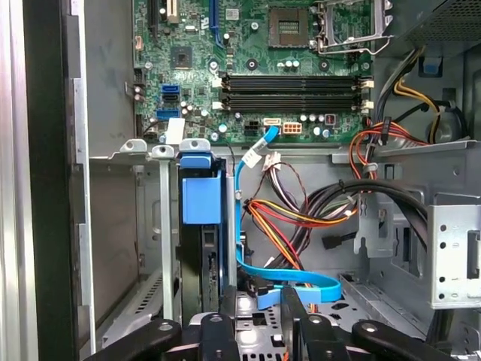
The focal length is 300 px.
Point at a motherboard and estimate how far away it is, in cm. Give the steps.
Location: (231, 69)
Opposite edges: (134, 72), (370, 72)
Apparent span = 370 - 134 = 236 px
Physical span ≈ 24.2 cm
Distance = focal length * physical span / apparent span = 300 * 24.2 / 236 = 30.8 cm
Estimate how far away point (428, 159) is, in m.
0.22
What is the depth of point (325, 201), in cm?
28.0
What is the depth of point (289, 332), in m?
0.12
